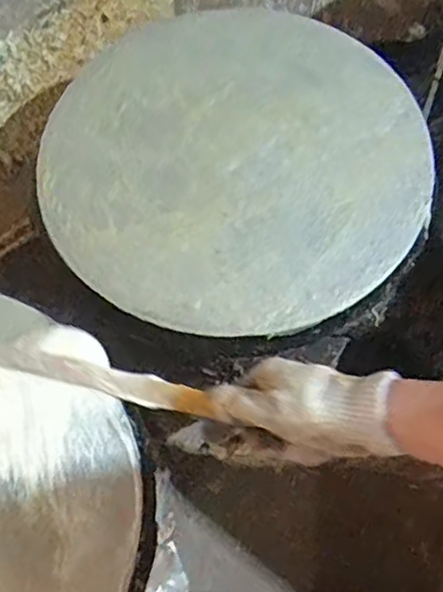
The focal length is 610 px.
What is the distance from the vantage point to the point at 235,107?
0.623 metres

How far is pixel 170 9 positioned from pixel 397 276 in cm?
59.8

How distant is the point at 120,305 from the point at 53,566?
222mm

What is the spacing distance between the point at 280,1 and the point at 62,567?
111.0cm

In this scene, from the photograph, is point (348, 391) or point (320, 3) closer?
point (348, 391)

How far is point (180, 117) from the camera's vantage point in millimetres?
621

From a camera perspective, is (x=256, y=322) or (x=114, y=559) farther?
(x=256, y=322)

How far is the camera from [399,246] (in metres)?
0.570

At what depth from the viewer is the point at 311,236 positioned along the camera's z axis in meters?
0.573

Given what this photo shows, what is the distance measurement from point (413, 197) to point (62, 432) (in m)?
0.392

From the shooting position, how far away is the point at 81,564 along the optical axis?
450 millimetres

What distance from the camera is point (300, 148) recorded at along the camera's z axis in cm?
59.7

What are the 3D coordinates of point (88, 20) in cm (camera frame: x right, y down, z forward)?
(-17.5, -36.0, 79.5)

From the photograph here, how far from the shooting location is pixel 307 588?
51.19 inches

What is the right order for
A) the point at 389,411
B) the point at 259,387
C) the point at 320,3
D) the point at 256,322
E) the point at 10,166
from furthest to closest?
the point at 320,3 > the point at 10,166 > the point at 256,322 > the point at 259,387 > the point at 389,411

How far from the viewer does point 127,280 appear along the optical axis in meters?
0.555

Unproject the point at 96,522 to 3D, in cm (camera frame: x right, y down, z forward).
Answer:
(-9.7, 17.7, 46.4)

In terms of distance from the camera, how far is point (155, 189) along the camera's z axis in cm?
58.9

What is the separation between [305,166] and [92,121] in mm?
228

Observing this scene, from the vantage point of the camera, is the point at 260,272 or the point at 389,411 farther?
the point at 260,272

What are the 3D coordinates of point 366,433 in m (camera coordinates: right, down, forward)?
(0.104, 0.099, 0.437)

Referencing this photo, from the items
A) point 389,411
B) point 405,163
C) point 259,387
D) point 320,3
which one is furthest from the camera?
point 320,3

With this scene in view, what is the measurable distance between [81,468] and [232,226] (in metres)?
0.256
